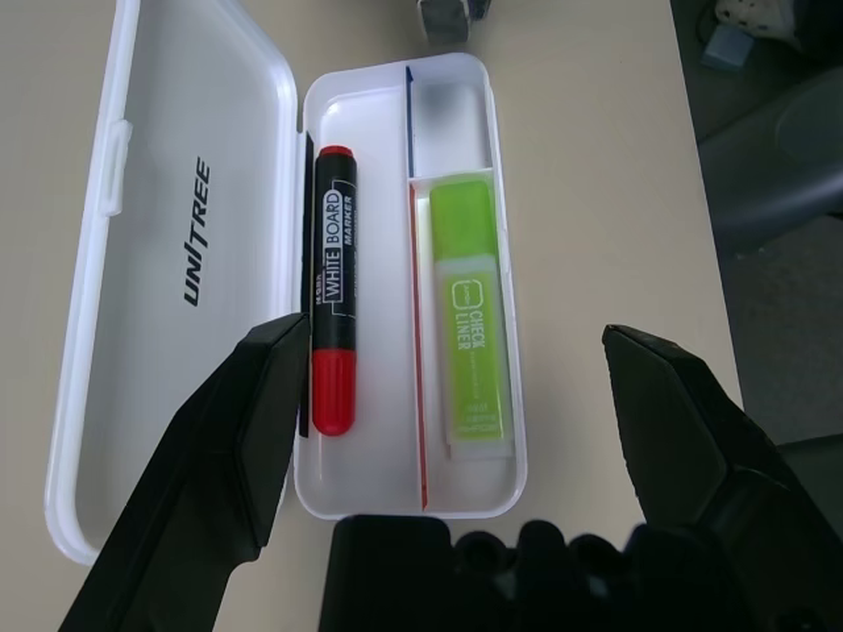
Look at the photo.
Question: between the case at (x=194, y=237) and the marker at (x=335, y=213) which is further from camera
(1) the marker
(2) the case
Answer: (1) the marker

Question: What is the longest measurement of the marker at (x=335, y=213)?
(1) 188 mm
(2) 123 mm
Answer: (2) 123 mm

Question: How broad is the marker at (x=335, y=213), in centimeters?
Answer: 1.7 cm

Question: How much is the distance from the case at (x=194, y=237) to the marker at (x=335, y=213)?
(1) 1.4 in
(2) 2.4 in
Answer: (2) 2.4 in

